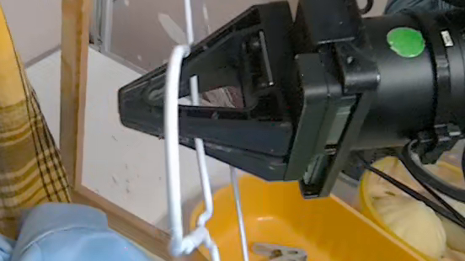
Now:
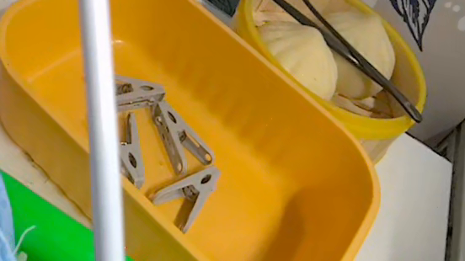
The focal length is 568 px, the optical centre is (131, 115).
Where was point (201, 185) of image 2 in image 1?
out of view
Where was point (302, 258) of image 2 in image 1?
out of view
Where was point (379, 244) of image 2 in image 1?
out of view
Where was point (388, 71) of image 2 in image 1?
out of view
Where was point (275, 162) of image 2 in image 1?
out of view
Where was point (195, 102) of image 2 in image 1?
out of view
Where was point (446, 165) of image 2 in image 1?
out of view
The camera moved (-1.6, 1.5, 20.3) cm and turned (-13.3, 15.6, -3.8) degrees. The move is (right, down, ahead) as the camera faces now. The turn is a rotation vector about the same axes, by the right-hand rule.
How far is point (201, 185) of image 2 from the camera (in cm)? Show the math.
Same point in image 1: out of view, so can't triangulate
Estimated depth ≈ 38.3 cm
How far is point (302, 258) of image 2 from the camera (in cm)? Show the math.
Same point in image 1: out of view, so can't triangulate
Estimated depth ≈ 36.7 cm
